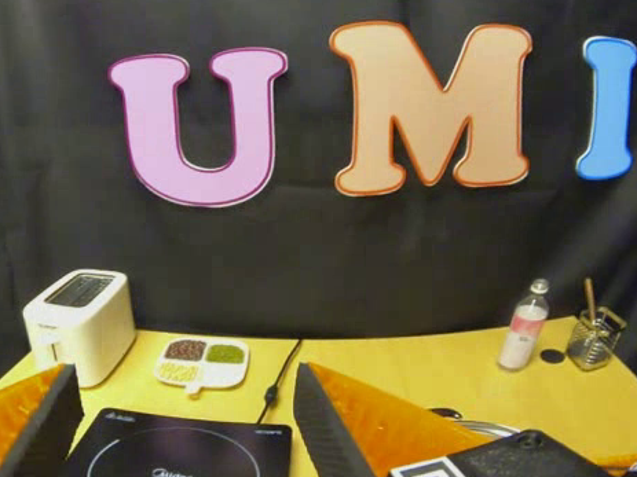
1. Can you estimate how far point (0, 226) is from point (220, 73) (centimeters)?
That's roughly 52.8 centimeters.
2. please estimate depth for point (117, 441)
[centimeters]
Close to 42.5 centimeters.
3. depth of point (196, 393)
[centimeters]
Looks like 59.4 centimeters.
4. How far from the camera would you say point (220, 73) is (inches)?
That's 24.7 inches.
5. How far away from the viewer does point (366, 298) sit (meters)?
About 0.780 meters from the camera.
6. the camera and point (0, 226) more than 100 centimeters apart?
No.
